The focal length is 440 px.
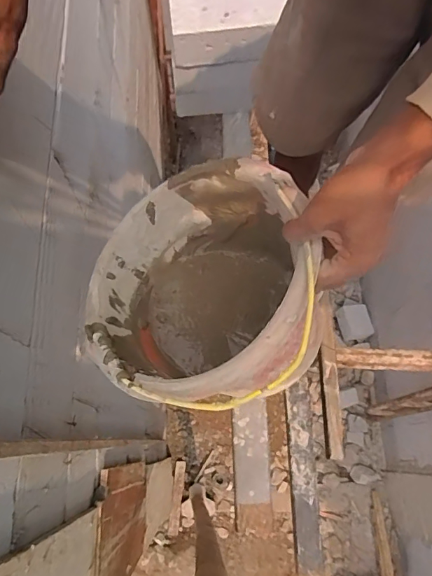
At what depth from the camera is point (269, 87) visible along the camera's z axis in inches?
29.21

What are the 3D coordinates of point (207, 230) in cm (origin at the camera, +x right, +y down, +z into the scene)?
(-1.3, -7.7, 60.3)

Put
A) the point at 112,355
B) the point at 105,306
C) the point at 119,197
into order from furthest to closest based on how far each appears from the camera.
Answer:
the point at 119,197 → the point at 105,306 → the point at 112,355

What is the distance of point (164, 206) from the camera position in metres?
0.577

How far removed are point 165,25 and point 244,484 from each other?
248.2cm

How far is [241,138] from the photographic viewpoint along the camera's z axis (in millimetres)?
1444

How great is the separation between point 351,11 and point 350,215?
1.201 ft

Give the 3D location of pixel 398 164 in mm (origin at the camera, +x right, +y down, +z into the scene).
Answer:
(136, -92, 345)

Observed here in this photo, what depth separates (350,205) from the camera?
1.175 ft

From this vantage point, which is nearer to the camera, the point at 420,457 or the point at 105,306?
the point at 105,306

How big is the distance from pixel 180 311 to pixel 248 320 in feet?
0.309

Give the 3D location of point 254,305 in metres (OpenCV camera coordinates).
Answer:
(0.051, 0.025, 0.599)

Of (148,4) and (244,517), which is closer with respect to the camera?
(244,517)

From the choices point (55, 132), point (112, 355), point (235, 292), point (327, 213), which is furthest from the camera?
point (55, 132)

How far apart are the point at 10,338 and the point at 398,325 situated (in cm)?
229.8

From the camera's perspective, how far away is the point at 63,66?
0.764 metres

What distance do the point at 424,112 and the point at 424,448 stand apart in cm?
232.1

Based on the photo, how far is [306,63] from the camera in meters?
0.661

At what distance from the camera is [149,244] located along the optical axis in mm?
593

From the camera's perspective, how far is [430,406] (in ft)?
6.905

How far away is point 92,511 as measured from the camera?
79.6 centimetres

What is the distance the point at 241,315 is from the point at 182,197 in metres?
0.175
